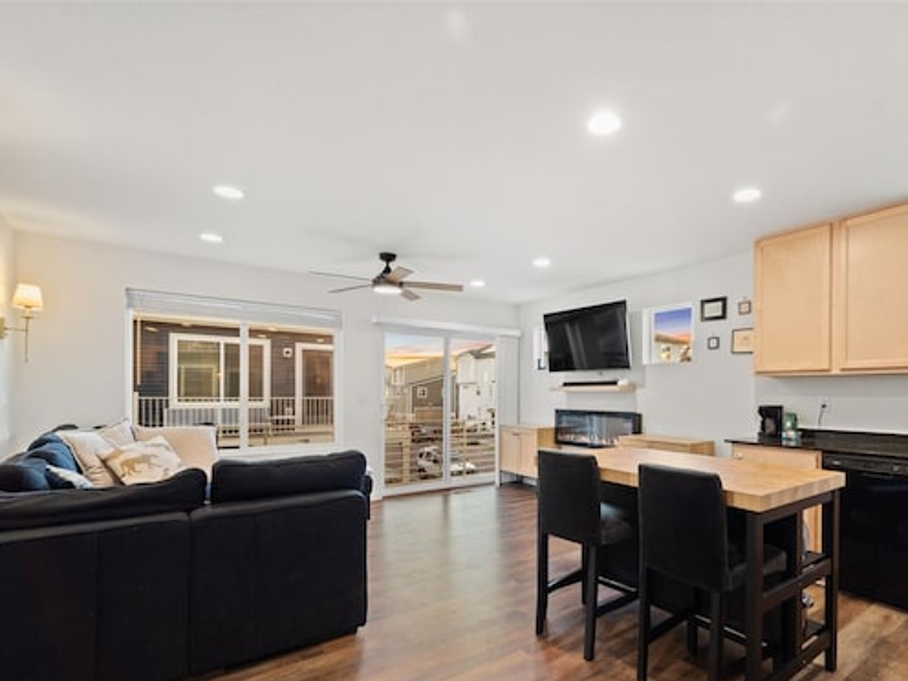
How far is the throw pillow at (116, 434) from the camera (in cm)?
395.5
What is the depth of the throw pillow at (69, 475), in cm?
245.6
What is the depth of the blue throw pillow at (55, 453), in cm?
290.2
